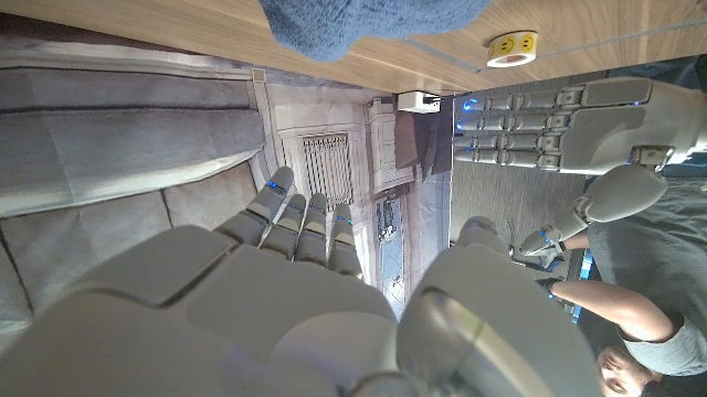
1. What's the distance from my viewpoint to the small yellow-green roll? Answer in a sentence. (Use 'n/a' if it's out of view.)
By my estimate, the small yellow-green roll is 35.6cm from the camera.
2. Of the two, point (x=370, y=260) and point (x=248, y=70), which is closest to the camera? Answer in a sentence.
The nearer to the camera, of point (x=370, y=260) and point (x=248, y=70), is point (x=248, y=70).
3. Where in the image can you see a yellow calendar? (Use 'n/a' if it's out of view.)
n/a
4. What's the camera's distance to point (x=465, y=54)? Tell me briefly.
From the viewpoint of this photo, point (x=465, y=54) is 44.0cm away.
